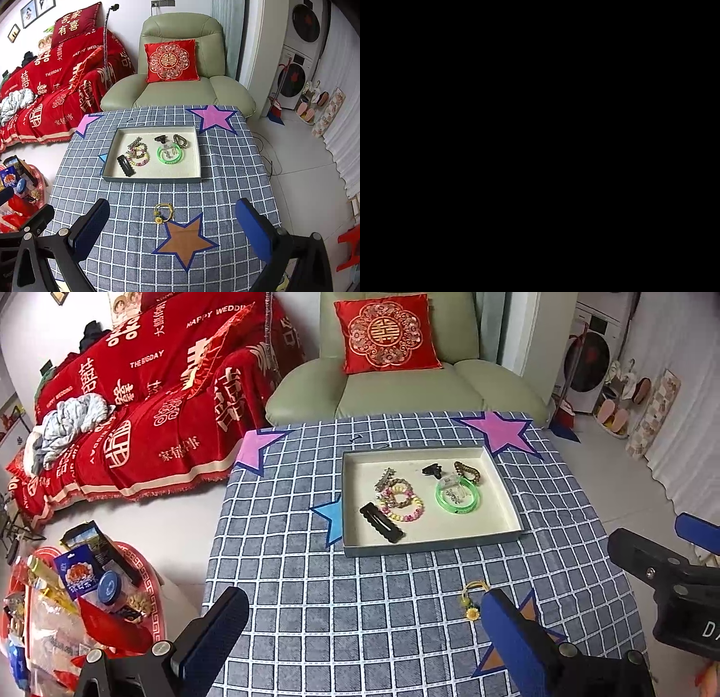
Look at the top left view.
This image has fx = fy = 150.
1. Determine whether the red-covered sofa at (55, 84) is positioned at a distance of less than 600 millimetres from the camera.
nope
2. Say whether point (275, 106) sits closer to the lens than the brown scrunchie at (180, 141) does.
nope
3. which one closer to camera, the black hair clip at (125, 166) or the green armchair at (181, 89)?
the black hair clip
4. quick q: the shallow grey tray at (152, 179) under 200 millimetres from the cam?
nope
5. Would you say the table at (224, 181) or the sunflower charm at (163, 213) is farther from the camera?
the table
6. Taking point (178, 54) as the closer one, how much farther is point (282, 107)? I need it in millimeters. A rough figure will do.
roughly 664 millimetres
7. Compare point (196, 237) with point (214, 43): which one is closer to the camera?
point (196, 237)
8. Given 70 millimetres, is point (240, 211) nearer the camera than that?
nope
